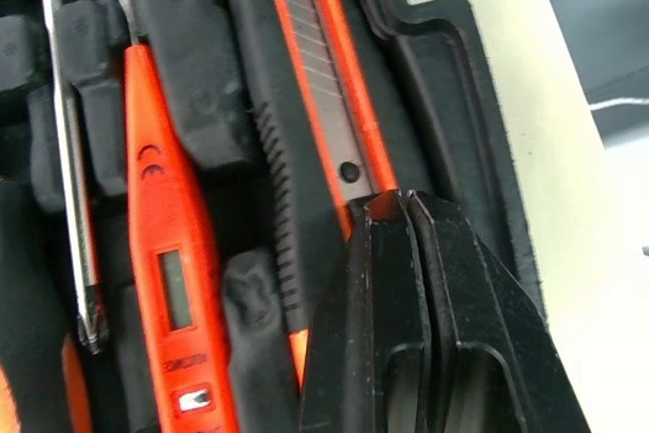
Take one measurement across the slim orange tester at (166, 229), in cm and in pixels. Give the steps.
True size: about 1.7 cm
Opposite edges: (130, 235), (210, 222)
Apparent size = sqrt((210 - 130)^2 + (235 - 222)^2) = 81 px
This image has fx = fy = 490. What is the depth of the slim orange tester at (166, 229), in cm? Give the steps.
Depth = focal length * true size / apparent size = 490 * 1.7 / 81 = 10.3 cm
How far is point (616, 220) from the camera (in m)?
0.13
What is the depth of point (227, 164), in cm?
11.4
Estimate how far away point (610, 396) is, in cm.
12.0
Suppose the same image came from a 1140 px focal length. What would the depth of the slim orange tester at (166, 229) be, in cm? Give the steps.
Depth = focal length * true size / apparent size = 1140 * 1.7 / 81 = 23.9 cm
